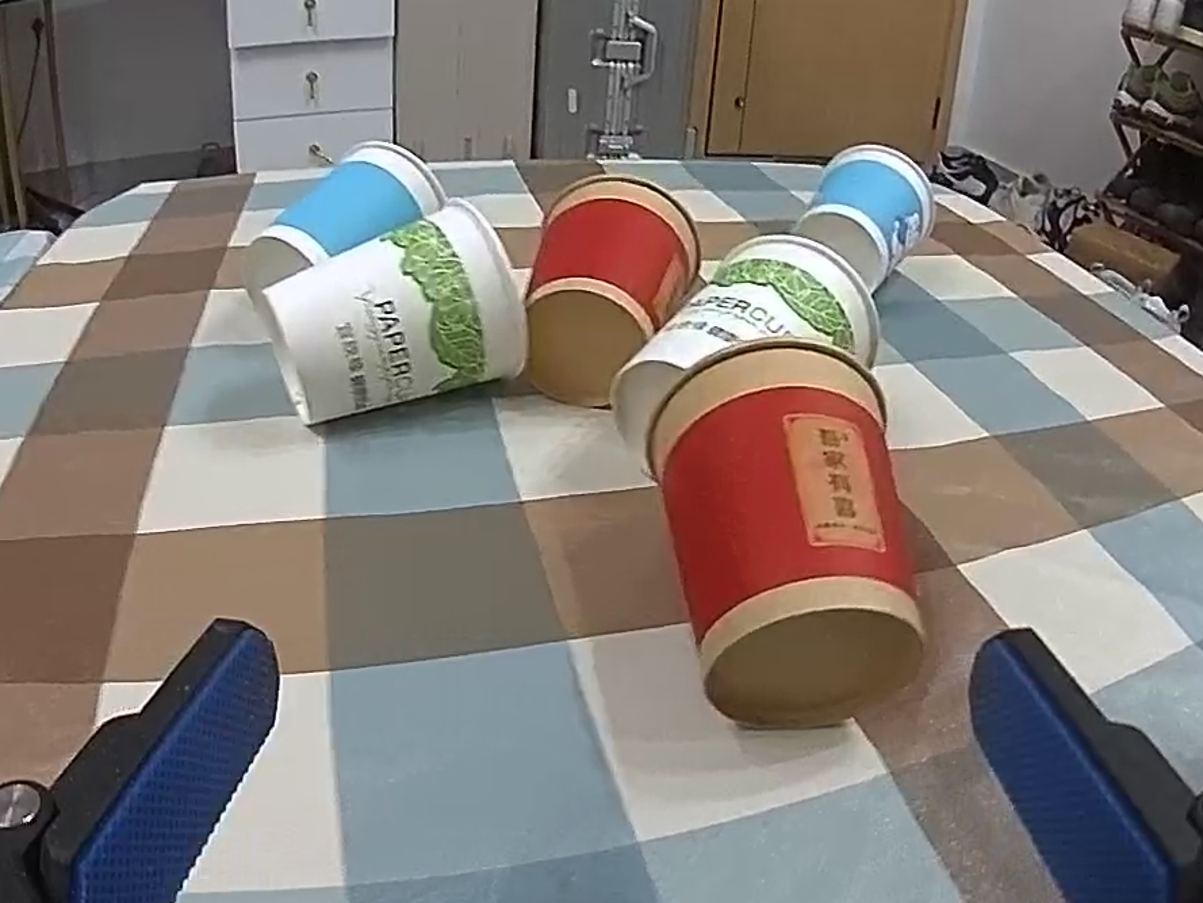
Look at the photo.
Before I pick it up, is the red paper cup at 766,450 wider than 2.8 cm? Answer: Yes
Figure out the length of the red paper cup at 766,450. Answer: I make the red paper cup at 766,450 about 4.1 in.
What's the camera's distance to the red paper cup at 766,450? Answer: Around 8.0 in.
